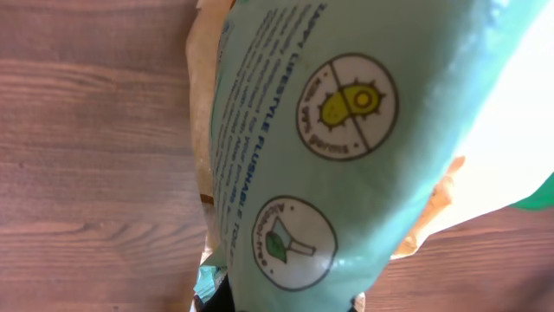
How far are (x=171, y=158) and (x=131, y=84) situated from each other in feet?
0.241

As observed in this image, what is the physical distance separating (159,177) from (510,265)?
45.7 cm

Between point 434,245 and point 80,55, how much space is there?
1.372 ft

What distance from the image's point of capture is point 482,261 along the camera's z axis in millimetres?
366

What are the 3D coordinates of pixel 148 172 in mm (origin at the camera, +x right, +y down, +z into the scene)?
(-125, 15, 271)

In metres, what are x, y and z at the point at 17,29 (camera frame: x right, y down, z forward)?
(-0.198, -0.096, 0.212)

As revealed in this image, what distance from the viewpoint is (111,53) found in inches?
8.85

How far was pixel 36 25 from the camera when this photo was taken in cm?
21.2

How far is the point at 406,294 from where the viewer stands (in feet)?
1.241

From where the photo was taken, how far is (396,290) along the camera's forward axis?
37.3 centimetres

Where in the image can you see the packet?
(346, 156)

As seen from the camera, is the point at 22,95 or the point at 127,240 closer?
the point at 22,95

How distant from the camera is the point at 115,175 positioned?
269mm

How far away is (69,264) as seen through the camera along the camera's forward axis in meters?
0.308

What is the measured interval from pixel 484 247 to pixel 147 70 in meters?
0.434

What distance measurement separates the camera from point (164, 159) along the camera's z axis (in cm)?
26.7

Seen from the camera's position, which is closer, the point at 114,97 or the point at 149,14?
the point at 149,14

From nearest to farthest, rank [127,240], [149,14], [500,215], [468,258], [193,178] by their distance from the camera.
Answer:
1. [149,14]
2. [193,178]
3. [127,240]
4. [500,215]
5. [468,258]
